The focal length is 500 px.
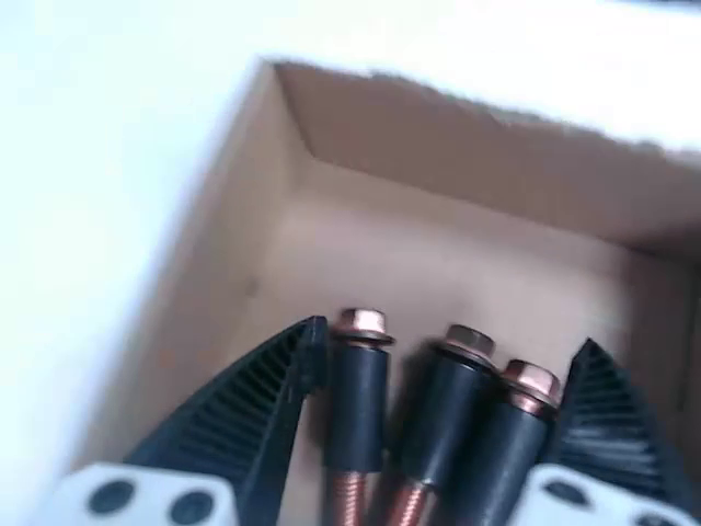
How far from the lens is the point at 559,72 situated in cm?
20.3

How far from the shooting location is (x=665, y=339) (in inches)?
6.41

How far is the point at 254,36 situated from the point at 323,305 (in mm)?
124

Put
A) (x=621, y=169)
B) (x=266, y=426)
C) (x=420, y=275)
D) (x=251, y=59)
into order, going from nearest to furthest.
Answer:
(x=266, y=426) → (x=621, y=169) → (x=420, y=275) → (x=251, y=59)

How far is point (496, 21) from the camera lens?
21.3 centimetres

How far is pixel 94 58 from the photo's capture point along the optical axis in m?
0.22

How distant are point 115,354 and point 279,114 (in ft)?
0.34

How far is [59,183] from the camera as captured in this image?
0.663 feet

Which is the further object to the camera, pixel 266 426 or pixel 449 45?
pixel 449 45

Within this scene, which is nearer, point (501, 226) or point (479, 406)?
point (479, 406)

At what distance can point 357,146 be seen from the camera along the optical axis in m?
0.18

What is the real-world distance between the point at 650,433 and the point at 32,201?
0.720ft

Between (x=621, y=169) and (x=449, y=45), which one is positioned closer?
(x=621, y=169)

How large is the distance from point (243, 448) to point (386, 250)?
0.346ft

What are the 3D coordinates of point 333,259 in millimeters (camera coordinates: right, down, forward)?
(-5, 1, 181)

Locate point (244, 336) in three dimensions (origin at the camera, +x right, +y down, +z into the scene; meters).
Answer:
(-0.037, 0.029, 0.177)

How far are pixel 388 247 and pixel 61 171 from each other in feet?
0.45

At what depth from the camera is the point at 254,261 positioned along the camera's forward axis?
0.587 ft

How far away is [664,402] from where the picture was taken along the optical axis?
0.16 metres

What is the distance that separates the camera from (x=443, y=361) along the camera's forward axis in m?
0.16

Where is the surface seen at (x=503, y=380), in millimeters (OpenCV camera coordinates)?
(47, 38, 151)

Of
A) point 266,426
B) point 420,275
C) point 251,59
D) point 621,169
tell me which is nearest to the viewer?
point 266,426

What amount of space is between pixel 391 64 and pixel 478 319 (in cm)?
11.2
